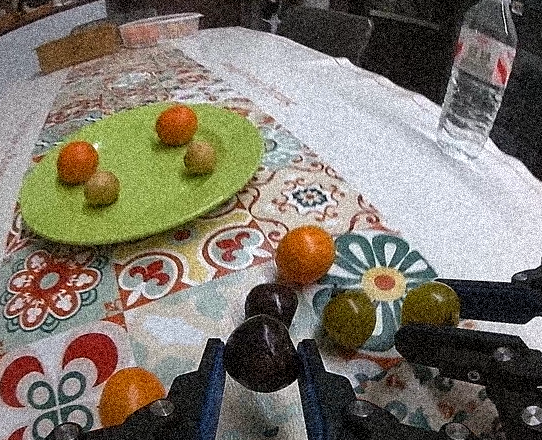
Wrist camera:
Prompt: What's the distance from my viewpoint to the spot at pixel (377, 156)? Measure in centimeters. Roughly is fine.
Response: 31

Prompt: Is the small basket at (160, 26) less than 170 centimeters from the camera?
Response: yes

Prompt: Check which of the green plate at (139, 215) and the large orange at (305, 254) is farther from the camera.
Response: green plate

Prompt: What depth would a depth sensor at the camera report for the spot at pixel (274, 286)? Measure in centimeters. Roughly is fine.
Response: 16

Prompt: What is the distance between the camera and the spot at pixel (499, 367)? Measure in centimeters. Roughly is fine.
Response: 7

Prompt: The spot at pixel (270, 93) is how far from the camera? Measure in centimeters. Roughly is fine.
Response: 43

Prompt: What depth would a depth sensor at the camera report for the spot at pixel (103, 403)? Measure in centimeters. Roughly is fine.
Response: 10

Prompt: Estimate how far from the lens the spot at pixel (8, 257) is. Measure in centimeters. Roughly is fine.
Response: 19

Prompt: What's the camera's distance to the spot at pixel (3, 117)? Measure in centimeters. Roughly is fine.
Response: 46

